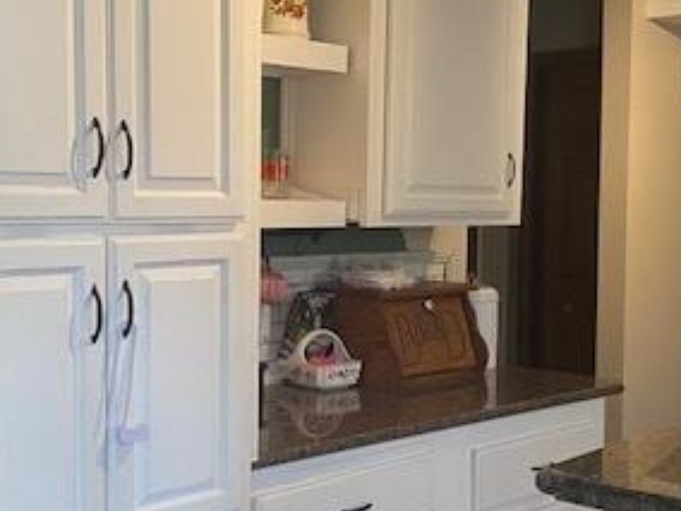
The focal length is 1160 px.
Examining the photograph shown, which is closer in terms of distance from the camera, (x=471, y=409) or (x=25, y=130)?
(x=25, y=130)

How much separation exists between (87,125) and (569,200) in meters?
3.78

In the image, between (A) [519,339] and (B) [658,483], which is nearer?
(B) [658,483]

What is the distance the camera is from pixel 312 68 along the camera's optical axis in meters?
2.75

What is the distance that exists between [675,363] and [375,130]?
2.39 metres

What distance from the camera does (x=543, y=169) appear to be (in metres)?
5.42

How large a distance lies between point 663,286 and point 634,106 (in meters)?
0.75

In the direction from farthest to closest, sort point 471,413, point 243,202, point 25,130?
1. point 471,413
2. point 243,202
3. point 25,130

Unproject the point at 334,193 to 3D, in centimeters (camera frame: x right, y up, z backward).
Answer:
(-2, 16, -290)

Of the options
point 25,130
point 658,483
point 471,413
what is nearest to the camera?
point 658,483

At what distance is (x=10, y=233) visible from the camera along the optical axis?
1.80 metres

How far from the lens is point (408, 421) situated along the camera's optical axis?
254cm

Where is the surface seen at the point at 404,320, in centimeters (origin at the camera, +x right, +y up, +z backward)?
(17, -17, -303)

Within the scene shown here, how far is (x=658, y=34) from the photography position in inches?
176

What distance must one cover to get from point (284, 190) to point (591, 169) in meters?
2.70

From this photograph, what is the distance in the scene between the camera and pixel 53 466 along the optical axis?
6.10ft

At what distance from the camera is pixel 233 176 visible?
214 centimetres

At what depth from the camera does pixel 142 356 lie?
199 cm

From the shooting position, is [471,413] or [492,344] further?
[492,344]

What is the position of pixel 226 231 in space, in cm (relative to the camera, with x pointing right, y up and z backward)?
(-21, 4, -215)

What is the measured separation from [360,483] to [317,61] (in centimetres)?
100

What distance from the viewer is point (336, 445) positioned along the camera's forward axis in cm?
234

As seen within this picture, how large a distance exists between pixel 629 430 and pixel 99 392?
2.94 meters
